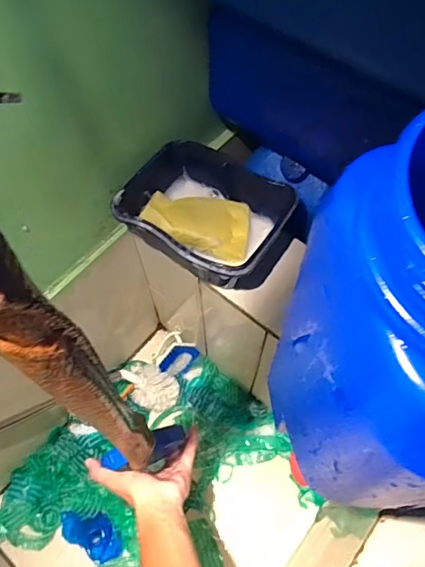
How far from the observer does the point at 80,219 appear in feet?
1.913

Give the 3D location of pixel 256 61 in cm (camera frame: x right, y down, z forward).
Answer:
(5.0, -25.4, 51.4)

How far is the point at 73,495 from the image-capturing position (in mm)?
805

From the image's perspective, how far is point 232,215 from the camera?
62.0 centimetres

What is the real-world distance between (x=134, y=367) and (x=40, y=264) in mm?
404

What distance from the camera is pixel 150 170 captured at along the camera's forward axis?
0.605 meters

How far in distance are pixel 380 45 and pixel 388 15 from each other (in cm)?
2.4

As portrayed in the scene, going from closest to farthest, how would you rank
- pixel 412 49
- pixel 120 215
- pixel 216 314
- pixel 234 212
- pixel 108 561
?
1. pixel 412 49
2. pixel 120 215
3. pixel 234 212
4. pixel 108 561
5. pixel 216 314

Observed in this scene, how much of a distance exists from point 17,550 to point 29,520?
5.5 centimetres

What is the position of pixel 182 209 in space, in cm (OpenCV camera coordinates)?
(-3.9, -9.7, 59.3)

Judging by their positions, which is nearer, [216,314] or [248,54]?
[248,54]

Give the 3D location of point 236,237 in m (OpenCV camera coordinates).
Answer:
(0.032, -0.061, 0.602)

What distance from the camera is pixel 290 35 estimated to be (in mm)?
459

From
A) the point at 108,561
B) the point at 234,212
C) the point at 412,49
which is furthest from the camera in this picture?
the point at 108,561

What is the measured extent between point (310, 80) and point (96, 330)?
23.64 inches

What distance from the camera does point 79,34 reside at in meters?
0.429

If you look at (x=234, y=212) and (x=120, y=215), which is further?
(x=234, y=212)

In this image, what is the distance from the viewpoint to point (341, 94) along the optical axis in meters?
0.466

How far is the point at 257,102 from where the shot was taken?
55.7cm

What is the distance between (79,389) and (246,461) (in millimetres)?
654

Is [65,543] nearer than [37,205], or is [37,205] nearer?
[37,205]

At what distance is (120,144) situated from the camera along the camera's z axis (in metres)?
0.573

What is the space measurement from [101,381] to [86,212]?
0.341 metres
